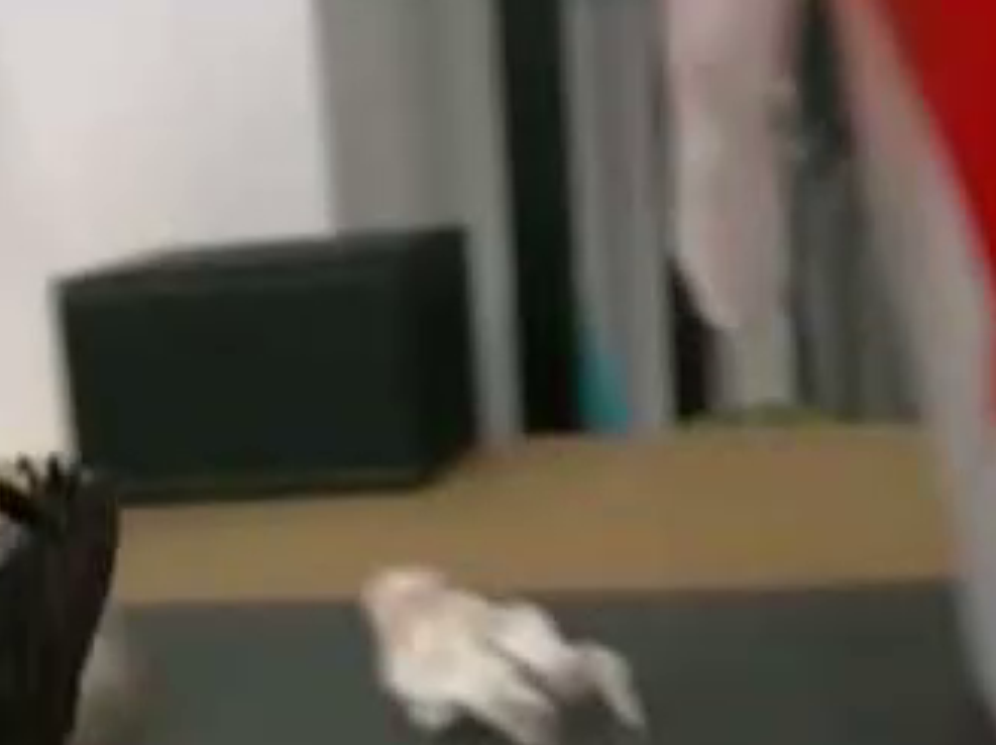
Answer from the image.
- What's the physical length of the black box?
A. 15.3 inches B. 8.5 inches
- B. 8.5 inches
- Tell which is farther away: the white tissue or the black box.
A. the black box B. the white tissue
- A. the black box
- Measure the straight-line distance from the black box @ (234,367) to the white tissue @ (467,655).
A. 5.7 inches B. 20.6 inches C. 8.7 inches D. 13.4 inches
- D. 13.4 inches
